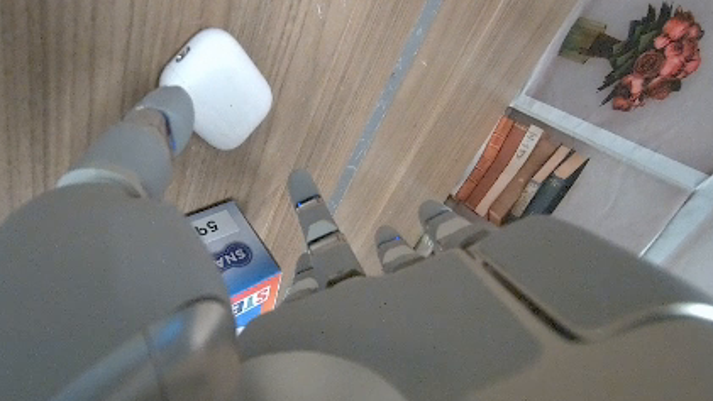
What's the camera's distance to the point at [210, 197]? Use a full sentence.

From where the picture was taken, the point at [210, 197] is about 234 mm away.

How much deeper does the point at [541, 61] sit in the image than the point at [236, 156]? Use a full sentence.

Along the optical axis, the point at [541, 61] is offset behind the point at [236, 156] by 261 mm.

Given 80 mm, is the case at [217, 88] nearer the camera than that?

no

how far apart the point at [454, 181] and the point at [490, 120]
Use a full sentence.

The estimated distance from the point at [490, 120] to the point at [454, 181] is 91 mm.

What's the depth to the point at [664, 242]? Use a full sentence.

The point at [664, 242] is at a depth of 445 mm.

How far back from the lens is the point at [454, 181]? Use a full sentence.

In this image, the depth of the point at [454, 181] is roughly 557 mm.

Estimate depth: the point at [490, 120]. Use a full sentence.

The picture puts the point at [490, 120] at a depth of 504 mm.

